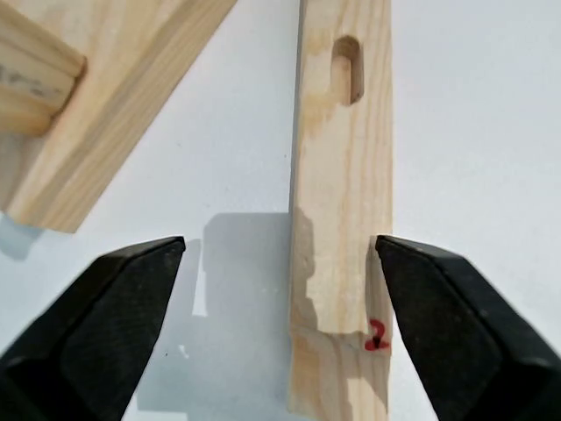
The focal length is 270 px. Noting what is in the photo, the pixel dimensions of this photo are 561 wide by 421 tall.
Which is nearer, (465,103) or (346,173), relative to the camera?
(346,173)

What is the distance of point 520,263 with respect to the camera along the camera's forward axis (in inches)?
4.45

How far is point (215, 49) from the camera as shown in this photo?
135mm

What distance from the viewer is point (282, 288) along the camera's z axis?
0.116 m

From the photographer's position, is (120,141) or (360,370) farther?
(120,141)

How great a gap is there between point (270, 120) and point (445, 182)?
0.085 meters

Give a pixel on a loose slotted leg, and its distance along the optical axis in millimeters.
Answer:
(343, 219), 98 millimeters

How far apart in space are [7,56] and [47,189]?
0.151 ft

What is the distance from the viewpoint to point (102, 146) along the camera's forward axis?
4.54 inches

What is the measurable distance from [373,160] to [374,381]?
3.19 inches

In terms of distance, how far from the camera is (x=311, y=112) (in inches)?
4.15

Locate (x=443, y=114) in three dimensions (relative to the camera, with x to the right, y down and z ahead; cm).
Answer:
(7.5, -5.2, 12.3)

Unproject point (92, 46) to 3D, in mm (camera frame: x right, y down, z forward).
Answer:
(-78, -75, 110)

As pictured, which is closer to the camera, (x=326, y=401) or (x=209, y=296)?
(x=326, y=401)

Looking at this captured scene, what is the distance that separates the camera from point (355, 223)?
0.099 meters

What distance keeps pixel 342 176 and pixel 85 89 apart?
109 mm

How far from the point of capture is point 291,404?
0.103 m

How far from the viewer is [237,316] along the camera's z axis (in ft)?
0.377
